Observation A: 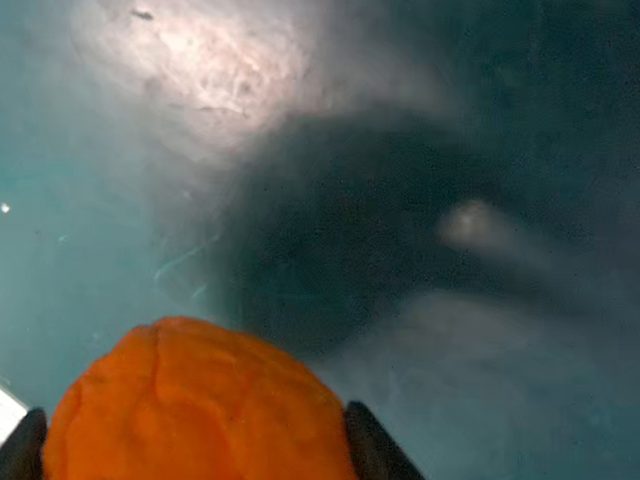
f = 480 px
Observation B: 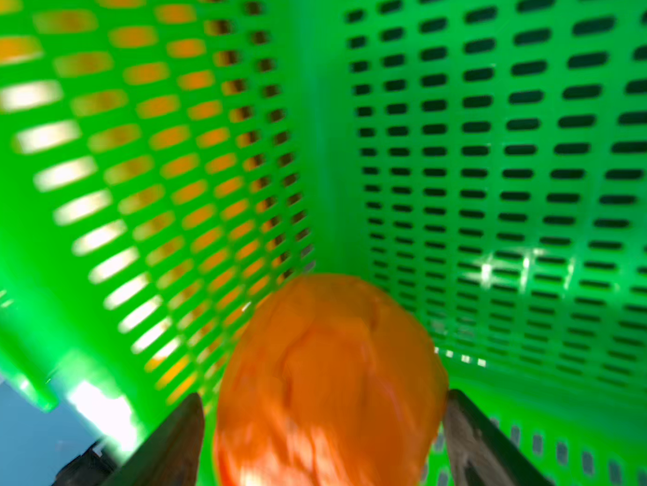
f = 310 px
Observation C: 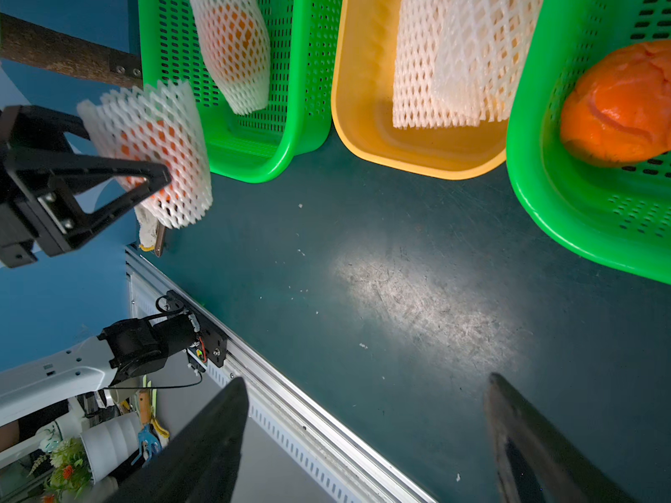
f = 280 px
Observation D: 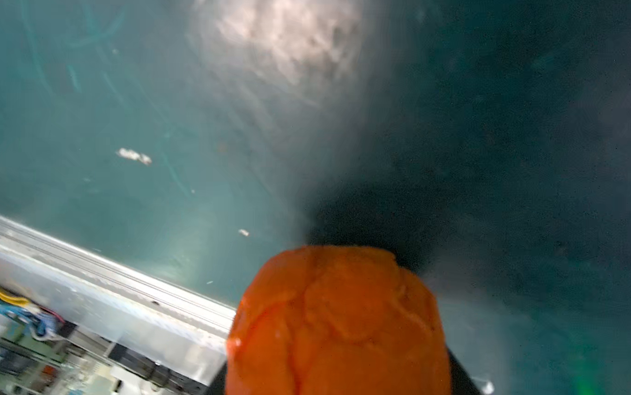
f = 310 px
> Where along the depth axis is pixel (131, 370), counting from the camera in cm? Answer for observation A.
8.1cm
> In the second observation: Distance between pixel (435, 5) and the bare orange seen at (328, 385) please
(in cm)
10.4cm
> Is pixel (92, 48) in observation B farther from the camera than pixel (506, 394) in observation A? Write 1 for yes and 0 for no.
0
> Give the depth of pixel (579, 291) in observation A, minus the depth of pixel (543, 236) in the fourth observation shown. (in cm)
3.8cm
